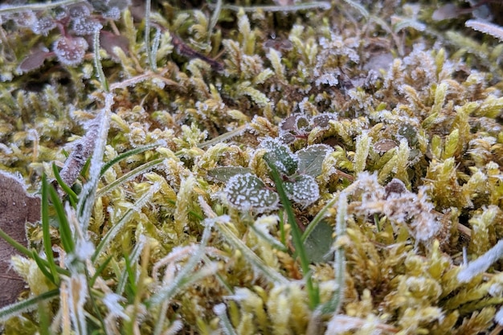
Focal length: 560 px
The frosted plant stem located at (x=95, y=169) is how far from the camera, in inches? 3.5
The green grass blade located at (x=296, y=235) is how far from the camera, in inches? 3.2
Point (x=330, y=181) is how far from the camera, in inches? 4.0
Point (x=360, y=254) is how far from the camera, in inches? 3.4
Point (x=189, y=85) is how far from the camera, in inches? 5.2
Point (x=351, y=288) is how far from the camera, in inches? 3.3
